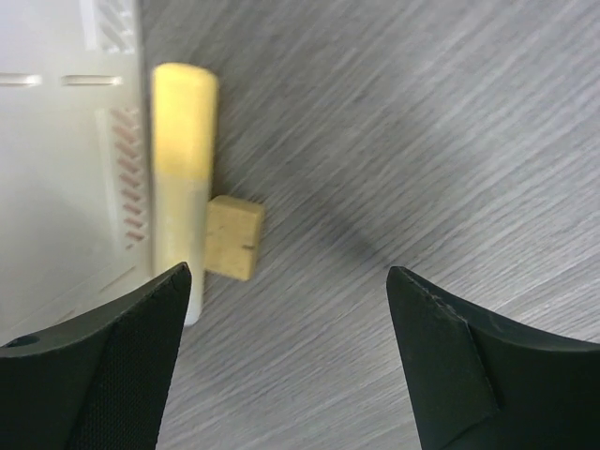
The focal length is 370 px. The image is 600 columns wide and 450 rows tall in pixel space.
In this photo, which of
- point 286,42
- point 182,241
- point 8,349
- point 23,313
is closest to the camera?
point 8,349

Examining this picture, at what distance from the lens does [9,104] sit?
10.0cm

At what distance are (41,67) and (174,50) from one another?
52 millimetres

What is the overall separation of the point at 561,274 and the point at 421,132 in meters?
0.079

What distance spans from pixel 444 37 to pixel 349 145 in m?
0.049

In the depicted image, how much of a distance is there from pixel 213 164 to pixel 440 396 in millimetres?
121

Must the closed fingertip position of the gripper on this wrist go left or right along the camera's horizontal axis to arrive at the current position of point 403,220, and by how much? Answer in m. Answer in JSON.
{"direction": "right", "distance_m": 0.045}

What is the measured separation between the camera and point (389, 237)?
153 mm

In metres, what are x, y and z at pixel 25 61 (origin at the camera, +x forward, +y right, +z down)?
(0.102, -0.077, -0.047)

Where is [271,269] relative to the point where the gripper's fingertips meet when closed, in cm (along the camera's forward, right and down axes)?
(2.2, -1.0, 0.2)

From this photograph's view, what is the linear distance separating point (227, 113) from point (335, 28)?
5.3 centimetres

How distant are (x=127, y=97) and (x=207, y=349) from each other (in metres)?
0.130

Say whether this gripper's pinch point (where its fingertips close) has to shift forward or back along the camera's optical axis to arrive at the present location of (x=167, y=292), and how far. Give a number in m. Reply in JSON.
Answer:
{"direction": "back", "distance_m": 0.026}

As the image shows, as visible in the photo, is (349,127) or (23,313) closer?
(23,313)

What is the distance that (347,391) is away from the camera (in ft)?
0.615

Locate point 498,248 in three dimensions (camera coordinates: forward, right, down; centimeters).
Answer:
(14.5, 7.8, 0.9)

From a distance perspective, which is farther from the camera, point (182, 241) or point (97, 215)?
point (182, 241)

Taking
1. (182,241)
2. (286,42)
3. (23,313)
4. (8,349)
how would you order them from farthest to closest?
(182,241) → (286,42) → (23,313) → (8,349)

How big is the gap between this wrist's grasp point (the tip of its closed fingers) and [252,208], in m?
0.031

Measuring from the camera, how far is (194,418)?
221 mm

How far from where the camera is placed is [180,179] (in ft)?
0.482

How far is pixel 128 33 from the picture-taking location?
0.457ft

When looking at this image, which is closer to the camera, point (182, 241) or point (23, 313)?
point (23, 313)

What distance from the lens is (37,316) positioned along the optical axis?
0.120 m

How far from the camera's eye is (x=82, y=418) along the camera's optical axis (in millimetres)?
73

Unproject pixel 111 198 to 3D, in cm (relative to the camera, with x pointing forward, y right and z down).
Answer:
(14.5, -7.5, -1.1)

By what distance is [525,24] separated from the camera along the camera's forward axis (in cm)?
11.7
